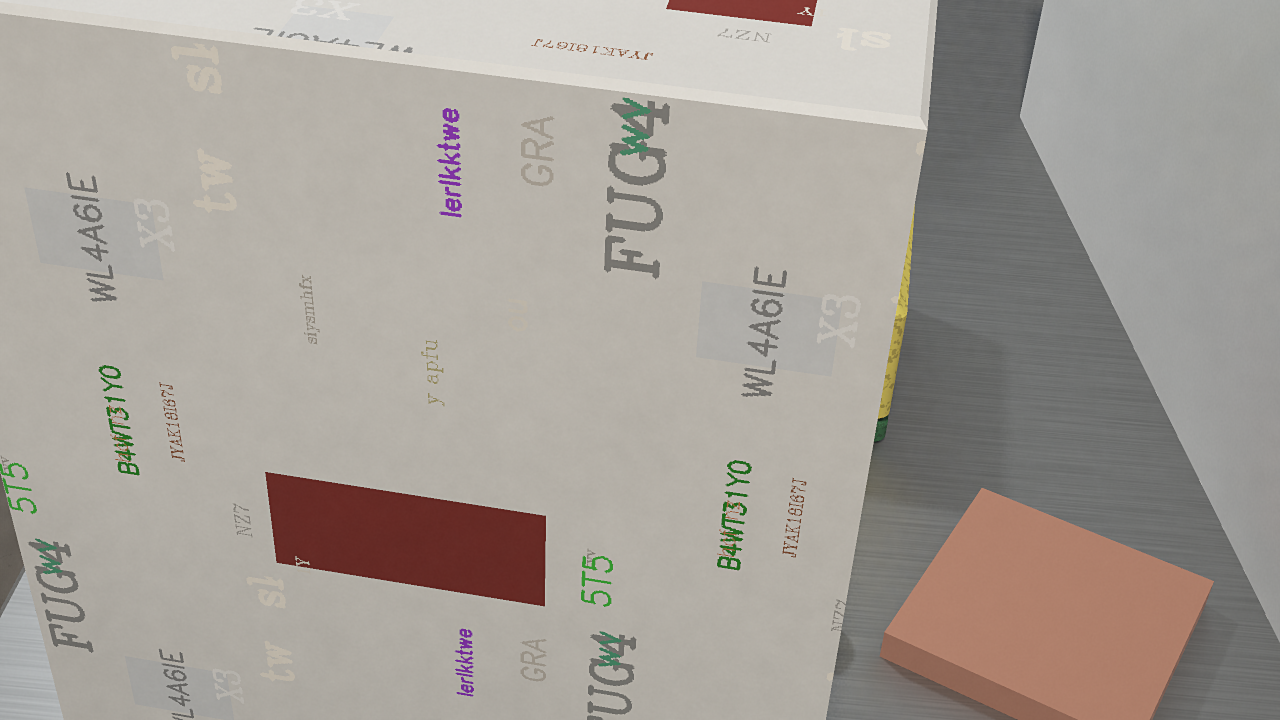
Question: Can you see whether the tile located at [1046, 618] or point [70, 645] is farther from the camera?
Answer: The tile located at [1046, 618].

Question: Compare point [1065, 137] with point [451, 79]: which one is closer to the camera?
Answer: Point [451, 79].

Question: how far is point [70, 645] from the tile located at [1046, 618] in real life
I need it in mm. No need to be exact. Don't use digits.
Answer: One hundred ninety-four millimetres.

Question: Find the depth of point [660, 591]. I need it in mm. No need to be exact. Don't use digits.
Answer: One hundred eighty-eight millimetres.

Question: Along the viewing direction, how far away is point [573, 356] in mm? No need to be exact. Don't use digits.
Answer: One hundred sixty-nine millimetres.

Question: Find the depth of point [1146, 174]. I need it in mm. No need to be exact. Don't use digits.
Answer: Four hundred five millimetres.

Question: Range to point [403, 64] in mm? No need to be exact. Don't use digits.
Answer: One hundred fifty-two millimetres.

